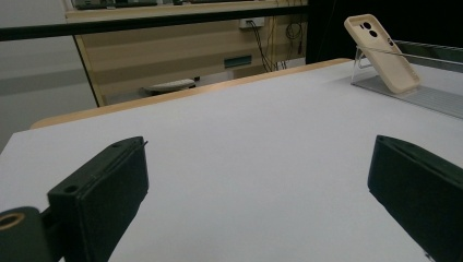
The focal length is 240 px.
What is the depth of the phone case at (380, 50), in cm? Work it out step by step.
Real span ≈ 17.3 cm
Endpoints: (356, 16), (409, 90)
Apparent span = √((409 - 356)² + (90 - 16)²) = 91 px
Distance from the camera = focal length × real span / apparent span = 240 × 17.3 / 91 = 45.6 cm
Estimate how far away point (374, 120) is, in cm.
33.3
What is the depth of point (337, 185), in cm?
22.6
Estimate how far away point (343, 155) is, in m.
0.266
